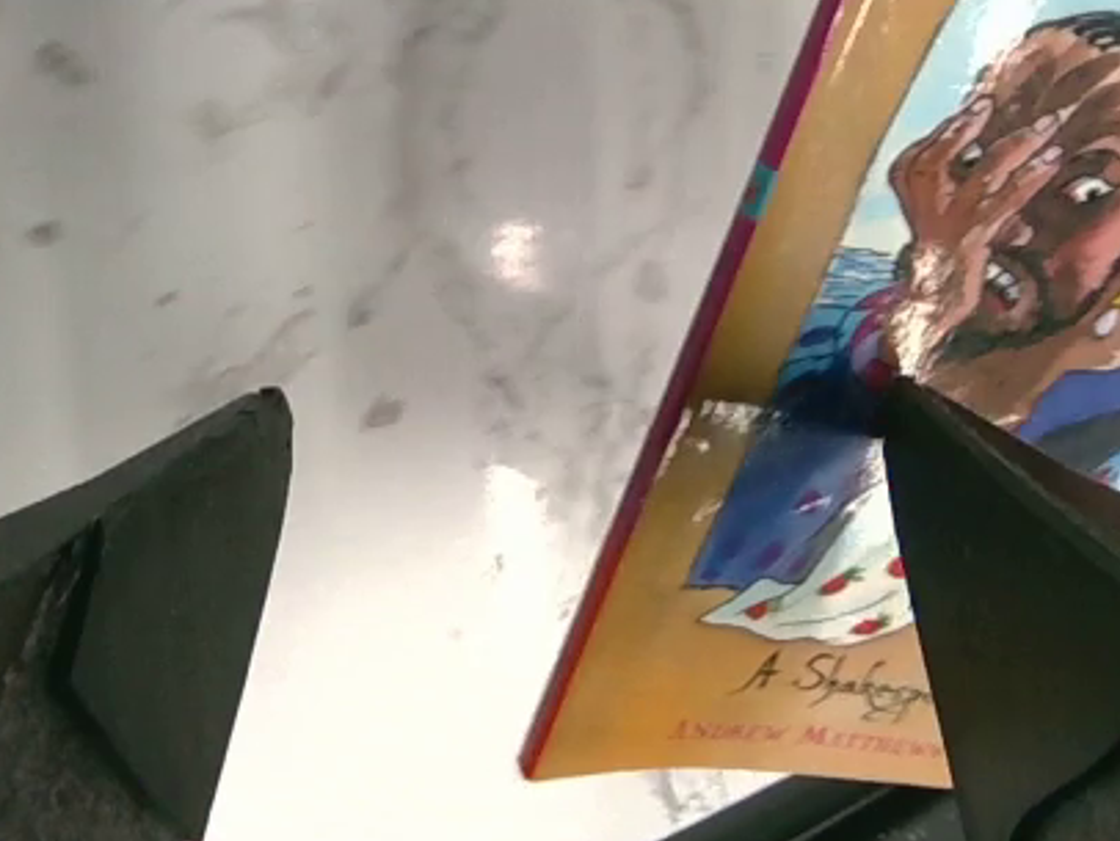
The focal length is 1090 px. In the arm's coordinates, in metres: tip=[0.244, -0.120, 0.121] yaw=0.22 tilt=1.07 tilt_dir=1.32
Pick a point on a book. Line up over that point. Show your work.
Book: at (1110, 172)
Where the gripper would land: (582, 409)
Error right in the image ≈ 0.046 m
Error up in the image ≈ 0.032 m
Image right, in the arm's axes = (cos(yaw), sin(yaw)) = (cos(0.22), sin(0.22)) = (0.976, 0.218)
Image up, in the arm's axes = (-sin(yaw), cos(yaw)) = (-0.218, 0.976)
Move = error right × image right + error up × image up = 0.046 × (0.976, 0.218) + 0.032 × (-0.218, 0.976) = (0.038, 0.041) m
Target = tip + move = (0.244, -0.120) + (0.038, 0.041) = (0.282, -0.079) m
Length of the move = √(0.038² + 0.041²) = 0.056 m
Lined up to begin with (within 0.02 m)? 0.056 ≥ 0.02, so no
